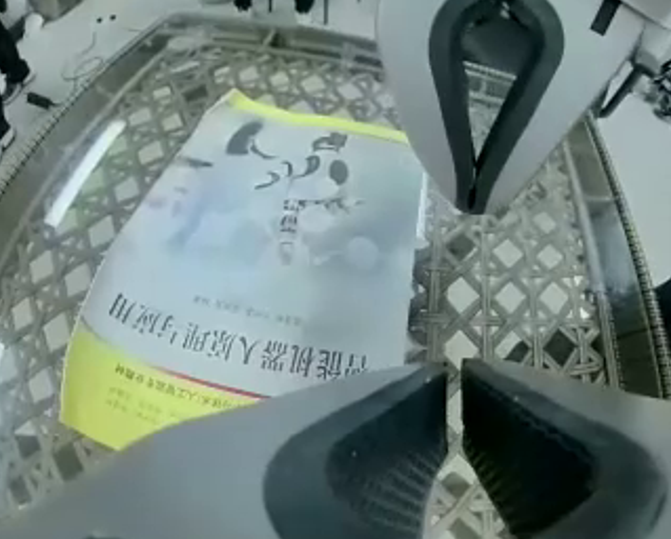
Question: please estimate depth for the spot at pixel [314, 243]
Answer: It's 25.1 centimetres away.

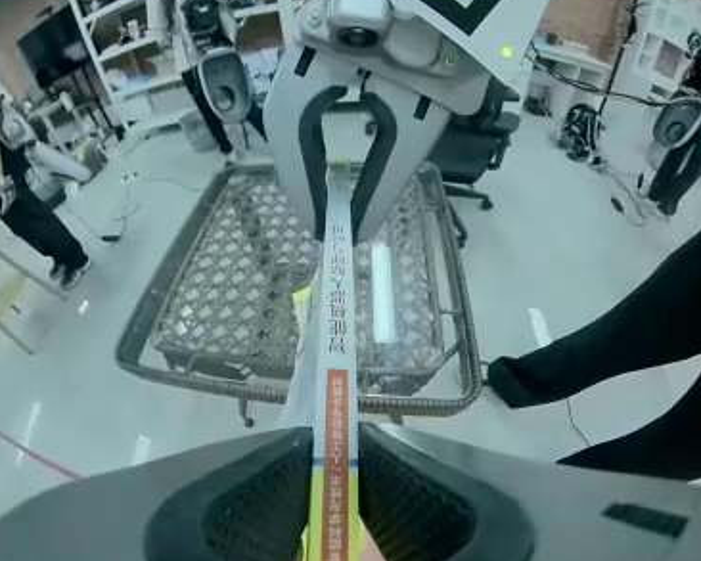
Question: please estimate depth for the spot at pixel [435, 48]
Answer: It's 10.7 centimetres away.

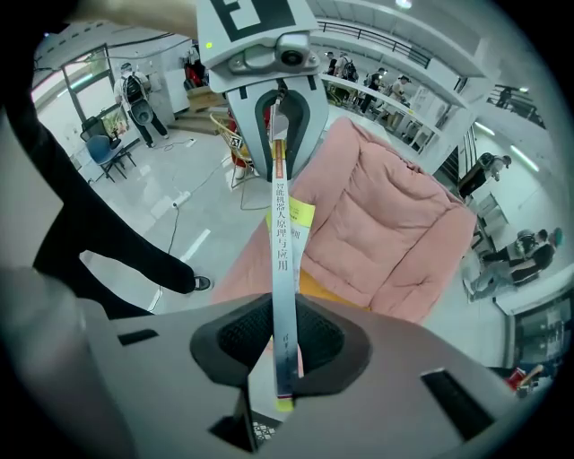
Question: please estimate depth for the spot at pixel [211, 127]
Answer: It's 186.5 centimetres away.

